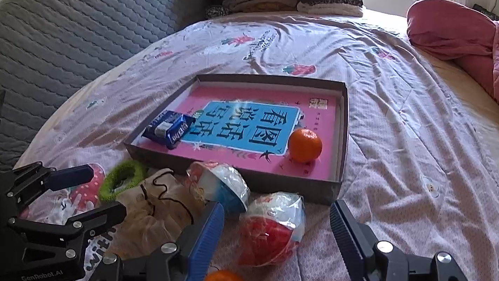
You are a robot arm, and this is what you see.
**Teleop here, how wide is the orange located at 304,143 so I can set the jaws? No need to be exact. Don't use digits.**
four centimetres

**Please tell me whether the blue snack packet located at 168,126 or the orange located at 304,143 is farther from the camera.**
the blue snack packet

